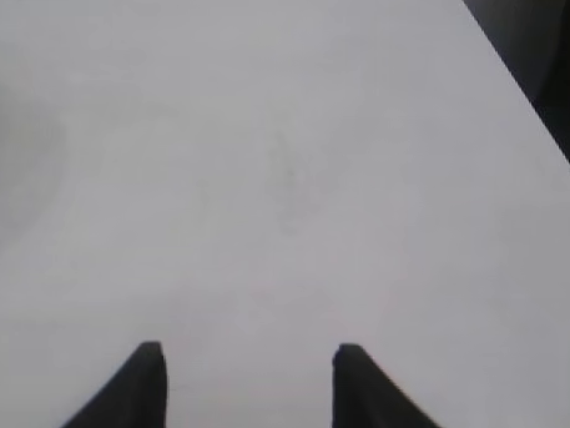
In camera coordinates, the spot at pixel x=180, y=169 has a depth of 0.44 m.
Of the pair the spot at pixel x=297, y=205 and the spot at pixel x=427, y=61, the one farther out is the spot at pixel x=427, y=61.
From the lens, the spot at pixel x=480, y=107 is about 0.49 m away.
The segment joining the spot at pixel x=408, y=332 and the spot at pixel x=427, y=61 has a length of 0.26 m.
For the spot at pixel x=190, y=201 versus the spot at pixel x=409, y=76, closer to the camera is the spot at pixel x=190, y=201.
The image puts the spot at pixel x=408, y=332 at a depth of 0.36 m.
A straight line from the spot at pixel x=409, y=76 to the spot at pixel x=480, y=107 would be 0.06 m long.
